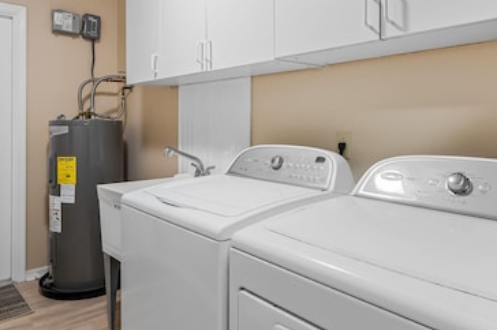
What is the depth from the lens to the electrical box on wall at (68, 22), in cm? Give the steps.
Edges: (51, 22), (81, 22)
Actual size across the view ≈ 24.0 cm
Size in the image = 81 − 51 = 30 px
Focal length ≈ 380 px
Distance from the camera = focal length × actual size / size in the image = 380 × 24.0 / 30 = 304.0 cm
